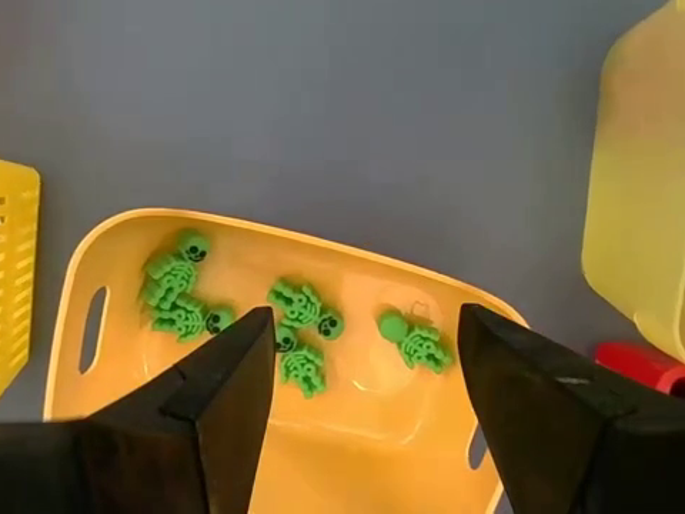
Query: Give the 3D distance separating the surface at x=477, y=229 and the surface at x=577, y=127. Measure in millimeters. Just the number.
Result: 57
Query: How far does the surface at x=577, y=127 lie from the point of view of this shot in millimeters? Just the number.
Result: 193
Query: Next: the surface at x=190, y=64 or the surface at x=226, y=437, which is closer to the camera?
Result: surface at x=226, y=437
